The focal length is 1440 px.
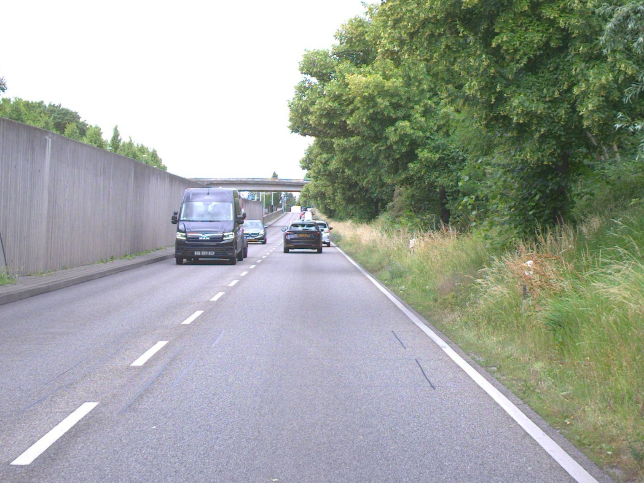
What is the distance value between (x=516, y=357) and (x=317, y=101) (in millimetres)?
28607

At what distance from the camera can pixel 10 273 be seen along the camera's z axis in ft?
93.3

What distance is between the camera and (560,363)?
14531mm

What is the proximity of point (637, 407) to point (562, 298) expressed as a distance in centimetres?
520

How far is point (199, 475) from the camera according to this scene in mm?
8649

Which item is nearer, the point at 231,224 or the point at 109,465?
the point at 109,465

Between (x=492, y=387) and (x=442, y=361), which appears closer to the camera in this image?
(x=492, y=387)

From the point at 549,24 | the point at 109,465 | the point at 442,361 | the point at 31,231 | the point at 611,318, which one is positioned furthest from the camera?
the point at 31,231

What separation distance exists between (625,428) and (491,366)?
4.81 meters

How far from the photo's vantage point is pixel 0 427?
10611 mm

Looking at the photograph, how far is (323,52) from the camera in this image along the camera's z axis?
43808 mm

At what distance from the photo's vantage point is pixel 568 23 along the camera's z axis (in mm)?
21356

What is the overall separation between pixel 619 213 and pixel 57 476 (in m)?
14.6

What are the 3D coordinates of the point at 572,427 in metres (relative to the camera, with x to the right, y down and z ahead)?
(1.84, 1.35, 10.59)

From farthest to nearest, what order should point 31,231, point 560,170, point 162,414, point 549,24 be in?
point 31,231
point 560,170
point 549,24
point 162,414

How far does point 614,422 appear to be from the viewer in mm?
10496

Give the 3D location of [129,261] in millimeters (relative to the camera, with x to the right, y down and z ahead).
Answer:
(-5724, 584, 42843)

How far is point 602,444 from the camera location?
32.4 feet

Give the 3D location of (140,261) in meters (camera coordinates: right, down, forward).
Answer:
(-5.46, 0.61, 43.43)

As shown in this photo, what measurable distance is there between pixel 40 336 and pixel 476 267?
442 inches

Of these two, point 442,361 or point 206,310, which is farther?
point 206,310

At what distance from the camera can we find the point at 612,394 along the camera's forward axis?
1149 cm

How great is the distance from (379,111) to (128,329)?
21423 mm
